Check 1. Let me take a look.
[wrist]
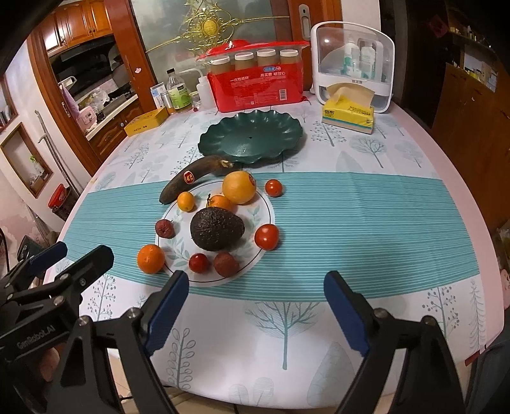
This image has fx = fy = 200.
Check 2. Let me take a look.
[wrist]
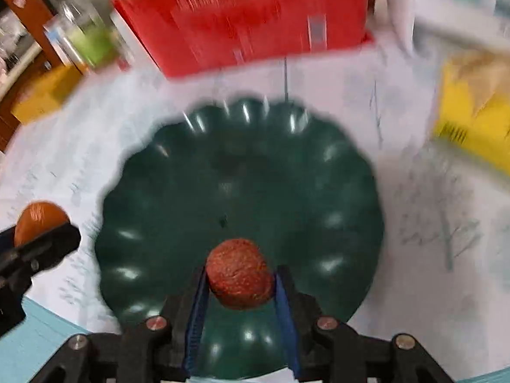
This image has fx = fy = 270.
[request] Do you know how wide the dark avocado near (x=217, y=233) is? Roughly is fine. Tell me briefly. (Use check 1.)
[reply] Looks like 0.07 meters.
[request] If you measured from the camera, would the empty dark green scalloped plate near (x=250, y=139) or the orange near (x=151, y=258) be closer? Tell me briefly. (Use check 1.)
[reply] The orange sits closer.
